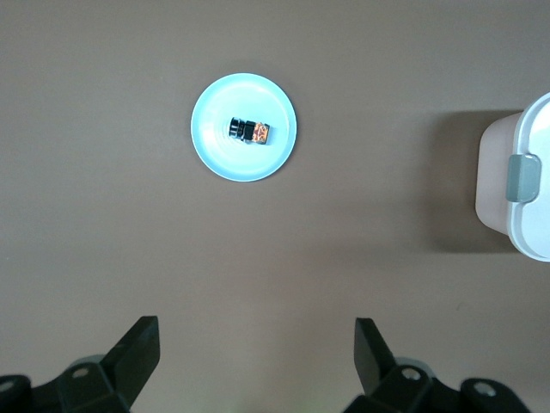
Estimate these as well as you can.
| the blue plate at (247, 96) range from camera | 583 mm |
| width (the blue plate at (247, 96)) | 184 mm |
